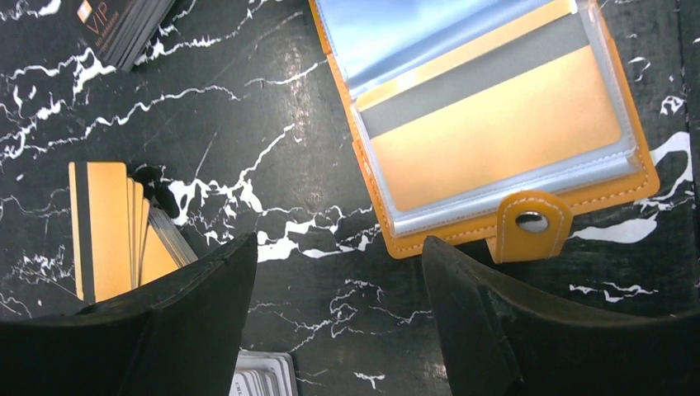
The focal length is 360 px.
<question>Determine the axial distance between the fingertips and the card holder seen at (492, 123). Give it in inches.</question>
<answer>Approx. 1.1 in.</answer>
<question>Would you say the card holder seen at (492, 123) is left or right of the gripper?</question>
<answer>Pretty sure it's right.</answer>
